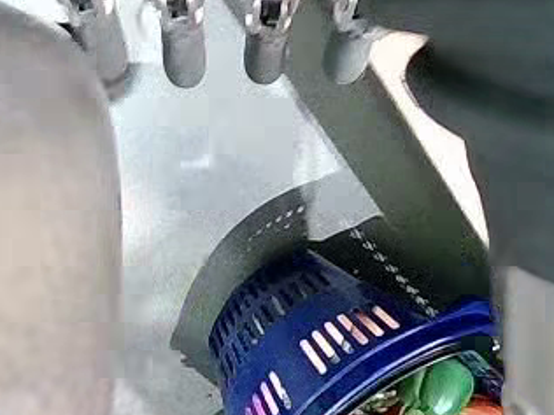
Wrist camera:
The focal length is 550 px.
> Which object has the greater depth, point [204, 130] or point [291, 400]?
point [204, 130]
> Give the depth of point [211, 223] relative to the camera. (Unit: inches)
29.7 in
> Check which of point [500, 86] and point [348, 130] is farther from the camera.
point [348, 130]
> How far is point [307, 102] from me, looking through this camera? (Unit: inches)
26.7 in
